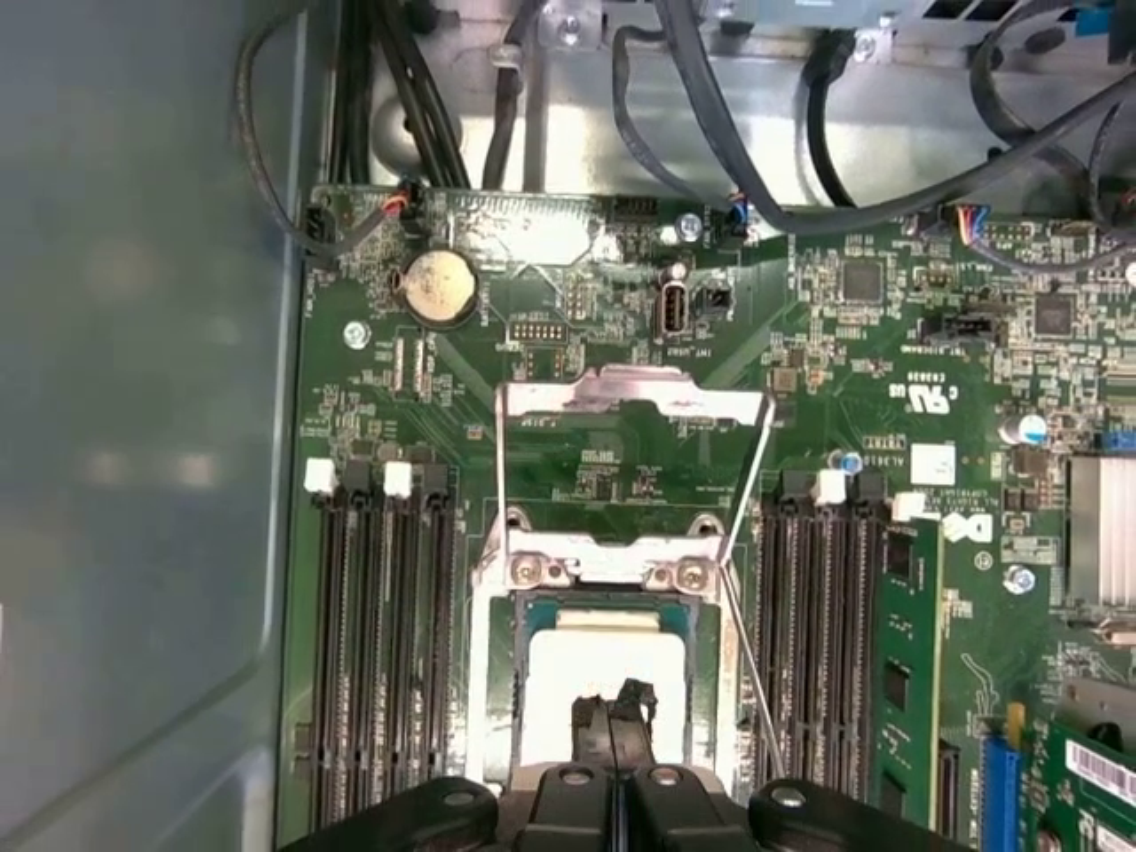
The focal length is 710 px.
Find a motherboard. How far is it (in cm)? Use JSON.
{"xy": [932, 568], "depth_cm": 17.4}
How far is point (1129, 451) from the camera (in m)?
0.204
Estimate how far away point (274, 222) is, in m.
0.188
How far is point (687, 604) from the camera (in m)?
0.198
